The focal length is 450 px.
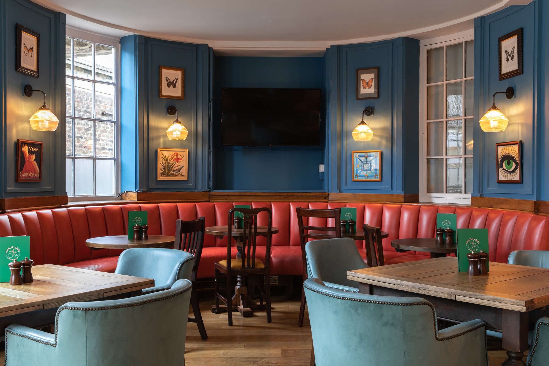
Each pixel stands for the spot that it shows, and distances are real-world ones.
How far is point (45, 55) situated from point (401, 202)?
4.30 m

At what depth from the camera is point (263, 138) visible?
607 cm

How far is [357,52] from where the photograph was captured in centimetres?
586

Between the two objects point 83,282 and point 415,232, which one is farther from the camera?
point 415,232

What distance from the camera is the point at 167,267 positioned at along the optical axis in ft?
7.72

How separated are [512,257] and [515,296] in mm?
1162

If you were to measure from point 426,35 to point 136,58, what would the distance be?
3.57m

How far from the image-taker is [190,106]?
19.1 ft

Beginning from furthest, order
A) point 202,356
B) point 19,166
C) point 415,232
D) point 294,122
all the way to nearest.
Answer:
point 294,122, point 415,232, point 19,166, point 202,356

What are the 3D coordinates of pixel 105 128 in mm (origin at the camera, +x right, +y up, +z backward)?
(-2096, 680, -5578)

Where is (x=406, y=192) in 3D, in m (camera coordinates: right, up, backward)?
(1.64, -0.12, -5.57)

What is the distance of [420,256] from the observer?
16.0 ft

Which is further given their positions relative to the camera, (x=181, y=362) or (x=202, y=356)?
(x=202, y=356)

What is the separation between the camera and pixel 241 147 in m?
6.28

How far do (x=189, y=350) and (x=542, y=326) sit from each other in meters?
2.33

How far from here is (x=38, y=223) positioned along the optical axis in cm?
410

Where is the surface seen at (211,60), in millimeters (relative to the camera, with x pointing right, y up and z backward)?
(-832, 1621, -5949)

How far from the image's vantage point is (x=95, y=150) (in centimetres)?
548

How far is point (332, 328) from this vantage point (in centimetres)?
160

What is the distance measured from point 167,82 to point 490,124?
3759 mm

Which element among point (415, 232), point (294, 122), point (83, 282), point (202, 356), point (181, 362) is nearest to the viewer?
point (181, 362)

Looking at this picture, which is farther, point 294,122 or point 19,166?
point 294,122

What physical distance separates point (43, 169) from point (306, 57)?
3692mm
